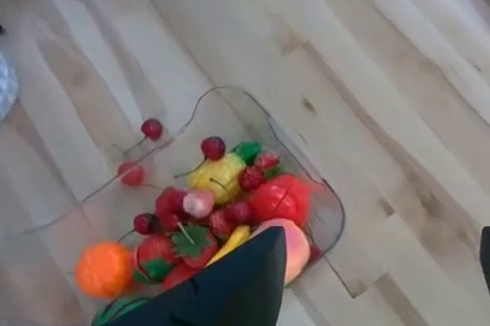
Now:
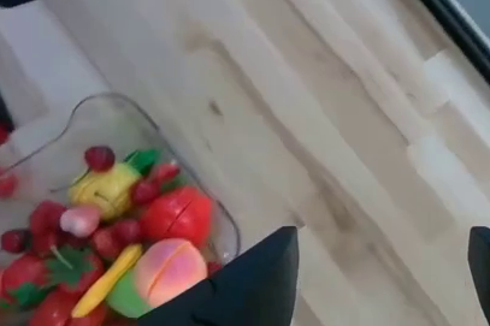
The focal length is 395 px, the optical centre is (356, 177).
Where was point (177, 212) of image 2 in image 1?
[280, 196]
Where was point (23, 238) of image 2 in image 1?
[150, 221]
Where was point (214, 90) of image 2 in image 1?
[307, 88]
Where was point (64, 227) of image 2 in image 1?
[186, 209]
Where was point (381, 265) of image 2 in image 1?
[471, 251]
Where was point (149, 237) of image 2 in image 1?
[258, 217]
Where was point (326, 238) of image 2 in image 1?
[416, 224]
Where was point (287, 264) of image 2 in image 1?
on the gripper
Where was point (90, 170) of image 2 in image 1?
[206, 158]
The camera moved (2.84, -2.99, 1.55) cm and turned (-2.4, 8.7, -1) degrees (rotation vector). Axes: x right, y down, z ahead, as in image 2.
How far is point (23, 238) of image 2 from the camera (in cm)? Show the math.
Same point in image 1: (150, 221)
Lens distortion: too large to triangulate
Estimated depth: about 33.5 cm
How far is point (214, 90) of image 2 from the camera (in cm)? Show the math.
Same point in image 1: (307, 88)
Lens distortion: small
With the camera's turn undone = (307, 88) rotated by (2.4, -8.7, 1) degrees = (245, 66)
Parallax in x = 245 - 214 = 31 px
Pixels from centre = 245 - 356 = -111 px
Depth = (focal length * move right - pixels from centre * move ahead) / parallax = (395 * 2.84 - (-111) * 1.55) / 31 = (1121.8 - (-172.05)) / 31 = 1293.85 / 31 = 41.7 cm
